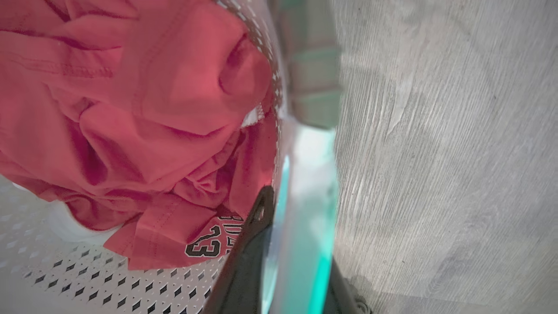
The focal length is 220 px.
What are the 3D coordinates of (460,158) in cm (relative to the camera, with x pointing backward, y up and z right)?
(-25.9, -0.3, 22.6)

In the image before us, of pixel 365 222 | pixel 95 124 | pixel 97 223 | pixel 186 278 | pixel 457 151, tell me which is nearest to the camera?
pixel 95 124

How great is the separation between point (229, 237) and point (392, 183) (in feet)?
0.71

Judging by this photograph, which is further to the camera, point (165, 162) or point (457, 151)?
point (457, 151)

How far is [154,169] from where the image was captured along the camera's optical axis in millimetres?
168

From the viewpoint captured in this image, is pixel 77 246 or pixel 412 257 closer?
pixel 77 246

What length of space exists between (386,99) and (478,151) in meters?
0.13

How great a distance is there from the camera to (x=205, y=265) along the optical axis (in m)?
0.20

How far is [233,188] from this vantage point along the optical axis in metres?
0.20

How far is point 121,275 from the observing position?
195mm

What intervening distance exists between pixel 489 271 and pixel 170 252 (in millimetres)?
443

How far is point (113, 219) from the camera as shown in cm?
21.3

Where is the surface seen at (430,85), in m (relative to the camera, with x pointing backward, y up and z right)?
(-0.239, 0.079, 0.174)

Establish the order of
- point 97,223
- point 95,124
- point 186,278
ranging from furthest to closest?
point 97,223 > point 186,278 > point 95,124

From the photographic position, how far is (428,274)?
12.71 inches

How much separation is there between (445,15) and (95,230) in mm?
424

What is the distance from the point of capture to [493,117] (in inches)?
9.46

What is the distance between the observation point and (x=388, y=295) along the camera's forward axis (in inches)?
13.73

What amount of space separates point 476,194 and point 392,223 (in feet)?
0.36

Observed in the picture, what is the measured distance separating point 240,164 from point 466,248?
1.142 ft

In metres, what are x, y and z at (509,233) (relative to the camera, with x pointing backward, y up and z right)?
(-0.281, -0.109, 0.324)

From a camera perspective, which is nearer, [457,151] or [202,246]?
[202,246]

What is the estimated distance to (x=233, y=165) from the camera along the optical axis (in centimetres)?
19.7
